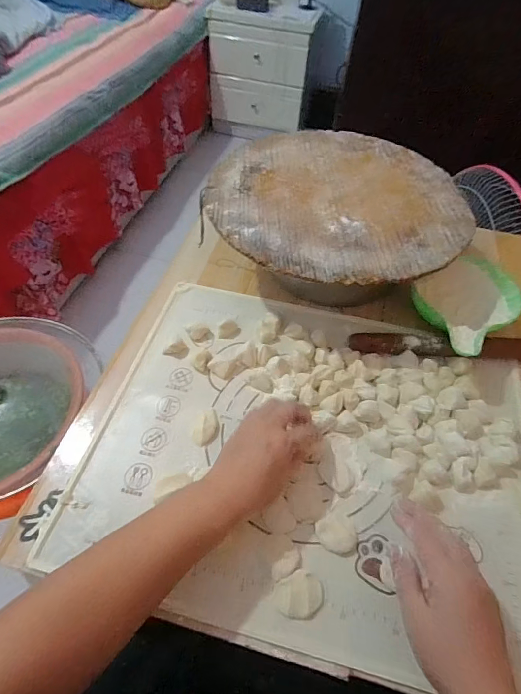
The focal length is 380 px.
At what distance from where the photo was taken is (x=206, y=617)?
0.35 metres

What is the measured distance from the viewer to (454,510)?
1.352 ft

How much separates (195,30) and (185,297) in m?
1.59

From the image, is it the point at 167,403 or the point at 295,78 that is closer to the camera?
the point at 167,403

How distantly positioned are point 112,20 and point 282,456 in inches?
71.25

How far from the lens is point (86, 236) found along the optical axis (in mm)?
1222

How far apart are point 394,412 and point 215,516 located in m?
0.25

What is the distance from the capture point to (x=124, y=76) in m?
1.22

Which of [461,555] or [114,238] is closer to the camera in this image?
[461,555]

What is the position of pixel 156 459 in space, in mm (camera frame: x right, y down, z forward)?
(-117, 127, 434)

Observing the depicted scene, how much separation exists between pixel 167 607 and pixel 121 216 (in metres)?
1.31

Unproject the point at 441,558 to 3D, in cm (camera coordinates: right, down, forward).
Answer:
(14.4, 16.8, 30.5)

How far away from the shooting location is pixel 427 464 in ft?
1.39

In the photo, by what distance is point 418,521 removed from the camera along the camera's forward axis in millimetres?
334

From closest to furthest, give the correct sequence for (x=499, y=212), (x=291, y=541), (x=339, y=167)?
(x=291, y=541) < (x=339, y=167) < (x=499, y=212)

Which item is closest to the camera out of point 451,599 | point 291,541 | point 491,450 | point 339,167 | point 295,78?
point 451,599

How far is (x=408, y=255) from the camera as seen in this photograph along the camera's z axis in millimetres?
464

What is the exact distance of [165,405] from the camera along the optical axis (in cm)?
47.5

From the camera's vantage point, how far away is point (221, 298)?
589mm

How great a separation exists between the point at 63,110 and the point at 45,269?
44.0 centimetres

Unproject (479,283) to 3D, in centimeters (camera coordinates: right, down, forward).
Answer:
(32.1, -9.3, 56.2)

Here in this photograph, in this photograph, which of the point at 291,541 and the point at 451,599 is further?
the point at 291,541

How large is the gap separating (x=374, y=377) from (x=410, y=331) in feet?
0.29
